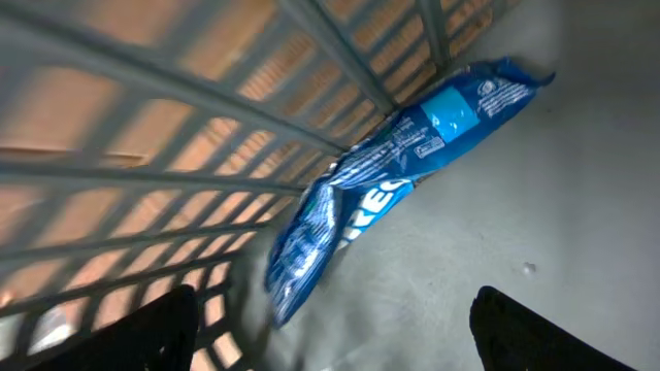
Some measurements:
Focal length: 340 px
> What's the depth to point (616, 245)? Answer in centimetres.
Around 16.6 cm.
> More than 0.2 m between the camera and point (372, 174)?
No.
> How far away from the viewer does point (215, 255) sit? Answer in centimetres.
Around 20.2 cm.
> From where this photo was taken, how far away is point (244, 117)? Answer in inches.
Around 4.4 in.
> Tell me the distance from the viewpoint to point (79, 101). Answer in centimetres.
Around 7.5 cm.
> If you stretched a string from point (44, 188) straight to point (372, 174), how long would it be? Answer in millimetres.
Around 123 mm.
